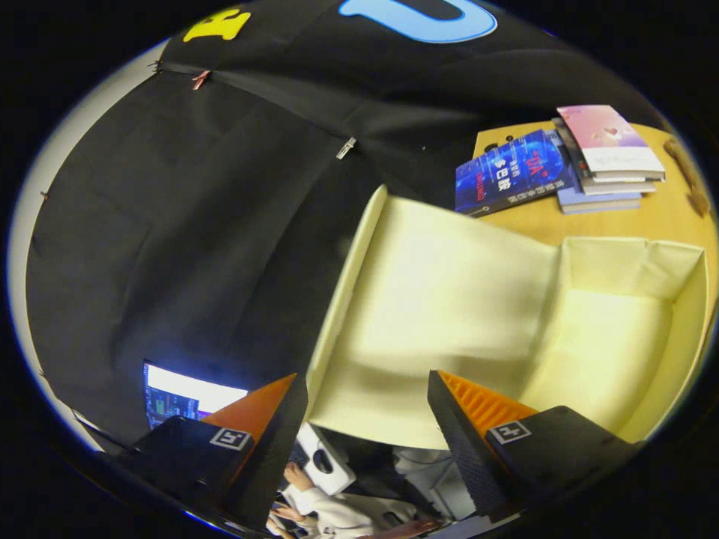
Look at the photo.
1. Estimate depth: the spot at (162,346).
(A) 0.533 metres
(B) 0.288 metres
(A)
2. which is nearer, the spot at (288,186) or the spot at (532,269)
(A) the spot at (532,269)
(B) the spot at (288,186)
(A)
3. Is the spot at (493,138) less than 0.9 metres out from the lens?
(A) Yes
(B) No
(A)
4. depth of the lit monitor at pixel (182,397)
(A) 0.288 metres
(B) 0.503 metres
(B)
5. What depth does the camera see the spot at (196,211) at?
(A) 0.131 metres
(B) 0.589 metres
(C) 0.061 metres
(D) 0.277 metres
(B)
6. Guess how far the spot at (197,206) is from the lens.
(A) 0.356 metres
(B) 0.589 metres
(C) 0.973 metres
(B)
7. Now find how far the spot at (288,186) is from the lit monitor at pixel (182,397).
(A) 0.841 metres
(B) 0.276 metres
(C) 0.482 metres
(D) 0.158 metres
(A)
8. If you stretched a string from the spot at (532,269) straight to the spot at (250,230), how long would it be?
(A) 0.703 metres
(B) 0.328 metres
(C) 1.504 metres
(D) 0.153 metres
(A)
